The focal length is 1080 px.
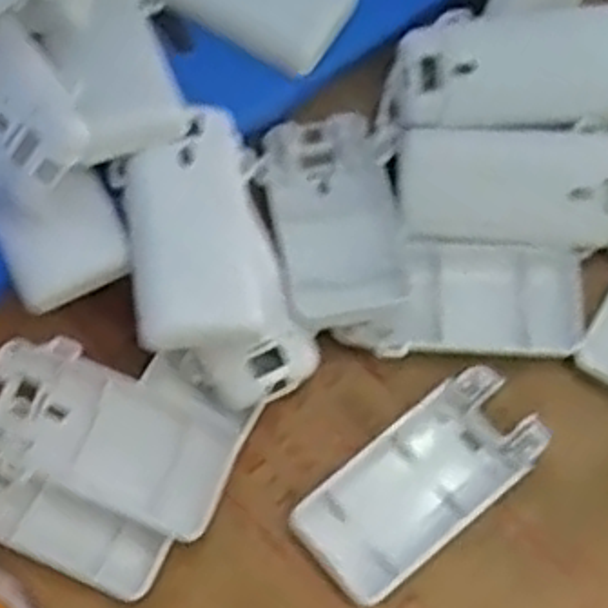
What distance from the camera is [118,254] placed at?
1.287ft

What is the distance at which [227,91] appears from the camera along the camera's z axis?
432 millimetres

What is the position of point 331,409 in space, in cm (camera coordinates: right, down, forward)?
(1.1, 4.1, 42.6)

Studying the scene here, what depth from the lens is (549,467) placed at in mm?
417

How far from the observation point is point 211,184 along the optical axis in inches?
15.65

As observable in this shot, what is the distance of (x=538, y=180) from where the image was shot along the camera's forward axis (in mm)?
431

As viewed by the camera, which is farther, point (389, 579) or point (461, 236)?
point (461, 236)

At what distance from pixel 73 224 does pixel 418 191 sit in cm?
13.7

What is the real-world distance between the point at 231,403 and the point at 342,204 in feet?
0.31

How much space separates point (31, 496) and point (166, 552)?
0.183 ft

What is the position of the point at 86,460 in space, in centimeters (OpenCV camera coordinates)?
(-8.0, 5.7, 39.1)

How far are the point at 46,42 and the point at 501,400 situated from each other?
221mm

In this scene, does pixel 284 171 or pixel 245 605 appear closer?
pixel 245 605

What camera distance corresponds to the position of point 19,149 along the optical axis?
1.222ft

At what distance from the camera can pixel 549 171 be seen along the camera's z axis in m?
0.43

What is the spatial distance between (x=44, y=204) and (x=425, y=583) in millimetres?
197

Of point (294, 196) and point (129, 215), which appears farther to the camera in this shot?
point (294, 196)

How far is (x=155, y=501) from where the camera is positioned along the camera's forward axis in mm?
389

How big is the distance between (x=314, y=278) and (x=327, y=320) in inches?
0.66

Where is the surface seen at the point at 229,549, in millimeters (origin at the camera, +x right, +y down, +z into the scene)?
(-28, 93, 405)

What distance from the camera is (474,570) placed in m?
0.40
